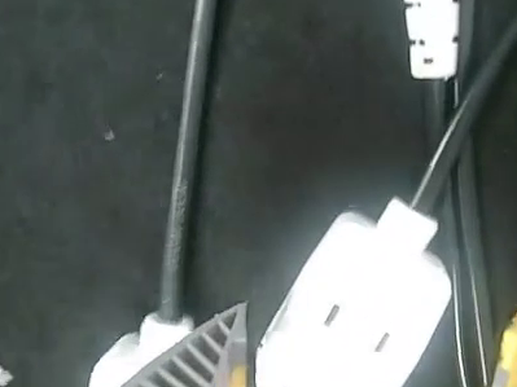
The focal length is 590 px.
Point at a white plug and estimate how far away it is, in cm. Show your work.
Position in the image: (349, 333)
Endpoints: (290, 293), (415, 364)
Size in the image = sqrt((415 - 290)^2 + (364 - 293)^2) = 144 px
True size ≈ 2.8 cm
Distance from the camera = focal length * true size / size in the image = 590 * 2.8 / 144 = 11.5 cm
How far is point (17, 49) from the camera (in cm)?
12.7
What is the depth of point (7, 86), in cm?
12.9
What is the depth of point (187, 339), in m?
0.111
